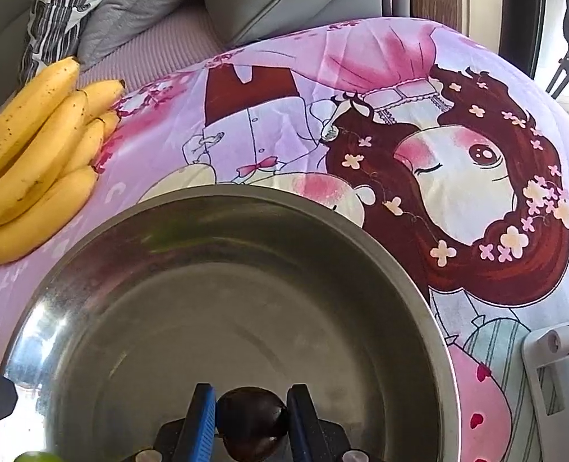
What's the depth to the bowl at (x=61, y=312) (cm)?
It's 16.9 cm away.
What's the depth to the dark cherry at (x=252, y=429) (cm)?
It's 10.1 cm away.
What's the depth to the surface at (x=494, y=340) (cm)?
It's 13.0 cm away.
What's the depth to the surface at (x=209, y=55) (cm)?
It's 38.9 cm away.
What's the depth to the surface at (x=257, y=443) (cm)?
It's 10.0 cm away.
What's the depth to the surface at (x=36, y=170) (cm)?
It's 21.9 cm away.
